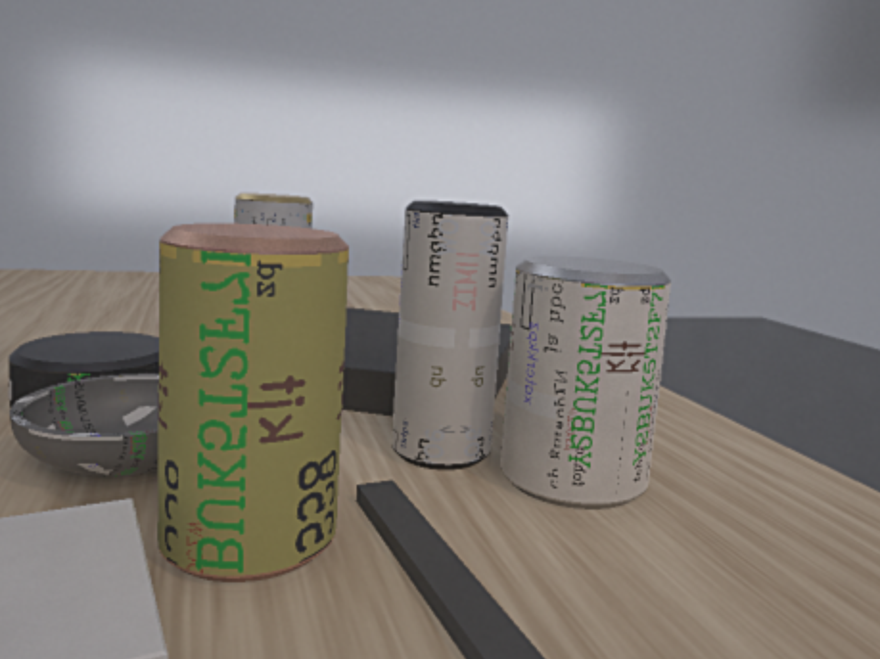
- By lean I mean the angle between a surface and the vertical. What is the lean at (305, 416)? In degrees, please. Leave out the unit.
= 0
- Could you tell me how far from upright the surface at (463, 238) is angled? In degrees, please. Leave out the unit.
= 0
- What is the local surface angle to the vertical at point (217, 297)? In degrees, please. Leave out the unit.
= 0
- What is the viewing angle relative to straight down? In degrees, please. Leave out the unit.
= 78
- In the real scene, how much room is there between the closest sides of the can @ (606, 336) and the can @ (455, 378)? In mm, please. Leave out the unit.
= 8
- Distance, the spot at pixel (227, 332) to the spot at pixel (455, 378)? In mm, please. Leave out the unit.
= 139
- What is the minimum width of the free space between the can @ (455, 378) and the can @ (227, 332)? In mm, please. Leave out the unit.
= 65
